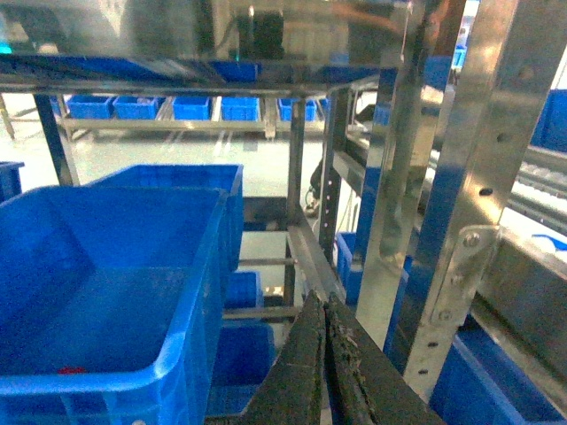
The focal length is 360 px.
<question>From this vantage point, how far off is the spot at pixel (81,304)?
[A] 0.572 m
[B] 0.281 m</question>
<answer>[A]</answer>
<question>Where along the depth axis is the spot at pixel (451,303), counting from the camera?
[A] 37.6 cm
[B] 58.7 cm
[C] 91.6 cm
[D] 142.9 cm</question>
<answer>[A]</answer>
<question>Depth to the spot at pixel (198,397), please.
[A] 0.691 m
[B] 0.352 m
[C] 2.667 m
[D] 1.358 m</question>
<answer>[B]</answer>
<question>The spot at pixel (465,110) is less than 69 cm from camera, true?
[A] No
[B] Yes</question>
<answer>[B]</answer>
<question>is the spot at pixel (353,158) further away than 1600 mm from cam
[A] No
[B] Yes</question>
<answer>[A]</answer>
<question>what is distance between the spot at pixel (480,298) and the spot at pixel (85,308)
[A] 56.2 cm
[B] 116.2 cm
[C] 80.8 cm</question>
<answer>[A]</answer>
